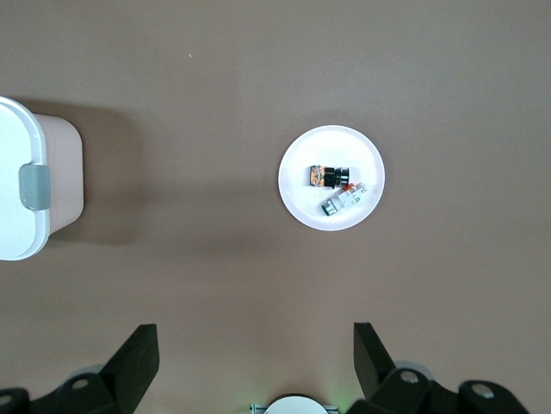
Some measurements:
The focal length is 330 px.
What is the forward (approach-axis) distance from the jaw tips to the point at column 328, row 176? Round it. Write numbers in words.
Forty-two centimetres
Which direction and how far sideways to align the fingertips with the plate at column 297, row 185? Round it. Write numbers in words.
Right five centimetres
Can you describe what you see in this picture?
A round white dish holding two small bottle-like items sits on a plain greyish-brown surface, with a pale lidded container at the left edge and black gripper fingers at the bottom.
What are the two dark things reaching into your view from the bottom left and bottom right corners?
They are the black fingers of my gripper.
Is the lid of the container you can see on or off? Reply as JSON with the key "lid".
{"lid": "on"}
